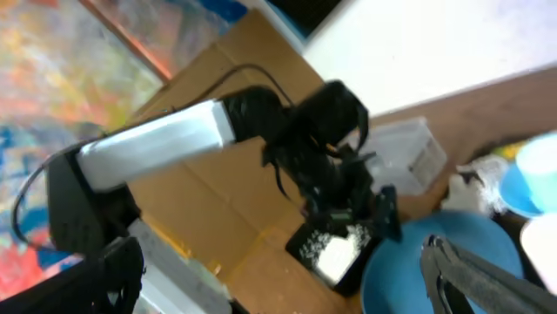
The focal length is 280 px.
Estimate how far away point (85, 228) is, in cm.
32.9
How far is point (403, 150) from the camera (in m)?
0.533
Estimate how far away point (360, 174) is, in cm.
37.9
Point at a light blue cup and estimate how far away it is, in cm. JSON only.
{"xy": [536, 157], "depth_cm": 30.4}
